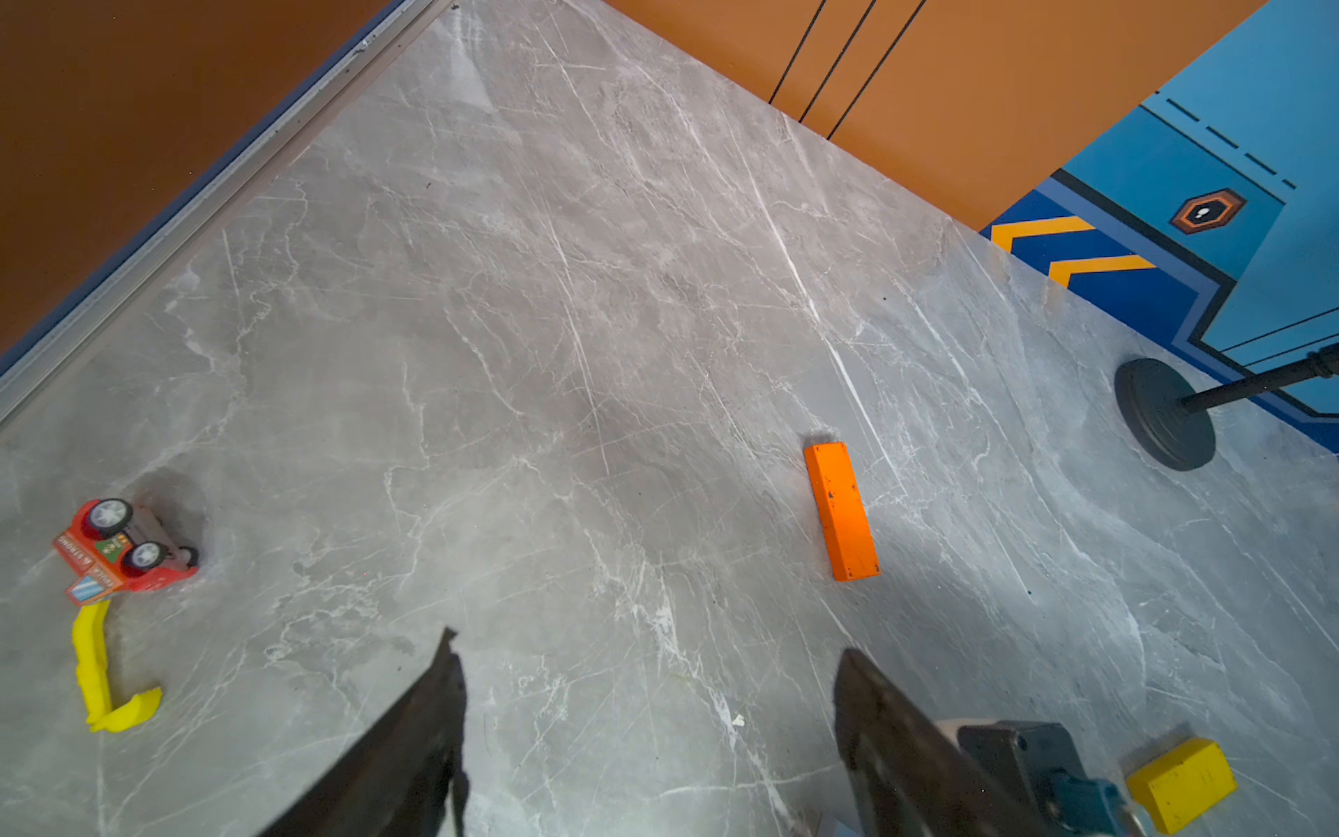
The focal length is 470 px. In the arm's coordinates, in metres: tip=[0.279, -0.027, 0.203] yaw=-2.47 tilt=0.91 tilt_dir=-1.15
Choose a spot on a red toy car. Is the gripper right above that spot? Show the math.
Red toy car: at (118, 547)
Spot straight below the gripper: (550, 643)
Offset right in the picture: about -0.189 m
Offset up in the picture: about 0.038 m
Picture right, in the arm's axes = (cos(yaw), sin(yaw)) = (cos(-2.47), sin(-2.47)) = (-0.783, -0.622)
Picture up, in the arm's axes = (-sin(yaw), cos(yaw)) = (0.622, -0.783)
Move = offset right * picture right + offset up * picture up = -0.189 * (-0.783, -0.622) + 0.038 * (0.622, -0.783) = (0.172, 0.088) m
New position = tip + move = (0.279, -0.027) + (0.172, 0.088) = (0.451, 0.061) m
Length of the move = sqrt(0.172^2 + 0.088^2) = 0.193 m
Lined up (within 0.02 m)? 0.193 >= 0.02, so no
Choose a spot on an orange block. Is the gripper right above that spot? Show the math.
Orange block: at (848, 536)
Spot straight below the gripper: (550, 643)
Offset right in the picture: about 0.195 m
Offset up in the picture: about 0.062 m
Picture right, in the arm's axes = (cos(yaw), sin(yaw)) = (cos(-2.47), sin(-2.47)) = (-0.783, -0.622)
Picture up, in the arm's axes = (-sin(yaw), cos(yaw)) = (0.622, -0.783)
Move = offset right * picture right + offset up * picture up = 0.195 * (-0.783, -0.622) + 0.062 * (0.622, -0.783) = (-0.114, -0.170) m
New position = tip + move = (0.279, -0.027) + (-0.114, -0.170) = (0.165, -0.197) m
Length of the move = sqrt((-0.114)^2 + (-0.170)^2) = 0.205 m
Lined up (within 0.02 m)? 0.205 >= 0.02, so no
